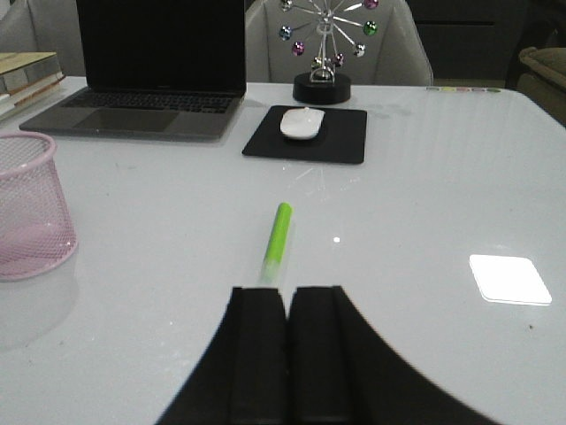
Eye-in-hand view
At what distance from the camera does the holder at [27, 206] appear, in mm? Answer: About 353 millimetres
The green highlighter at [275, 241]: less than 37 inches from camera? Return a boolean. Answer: True
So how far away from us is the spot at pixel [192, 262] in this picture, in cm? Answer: About 39.2 centimetres
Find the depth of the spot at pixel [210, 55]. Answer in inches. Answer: About 30.5 inches
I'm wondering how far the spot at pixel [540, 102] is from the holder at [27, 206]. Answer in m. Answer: About 1.473 metres
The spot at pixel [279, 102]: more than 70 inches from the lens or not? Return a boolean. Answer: False
